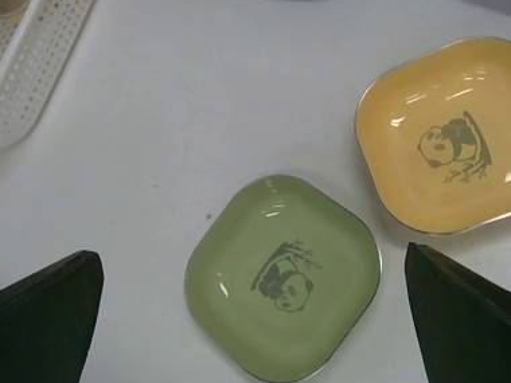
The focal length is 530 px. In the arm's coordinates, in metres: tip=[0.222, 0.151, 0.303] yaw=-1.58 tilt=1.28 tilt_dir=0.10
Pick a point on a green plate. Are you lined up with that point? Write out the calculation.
Green plate: pixel (283, 277)
Going straight down, the gripper lands at: (402, 348)
Offset right in the image ≈ -0.091 m
Offset up in the image ≈ 0.060 m
Image right, in the arm's axes = (cos(yaw), sin(yaw)) = (cos(-1.58), sin(-1.58)) = (-0.009, -1.000)
Image up, in the arm's axes = (-sin(yaw), cos(yaw)) = (1.000, -0.009)
Move = offset right × image right + offset up × image up = -0.091 × (-0.009, -1.000) + 0.060 × (1.000, -0.009) = (0.061, 0.090) m
Target = tip + move = (0.222, 0.151) + (0.061, 0.090) = (0.283, 0.241) m
Length of the move = √(0.061² + 0.090²) = 0.109 m
Lined up (within 0.02 m)? 0.109 ≥ 0.02, so no
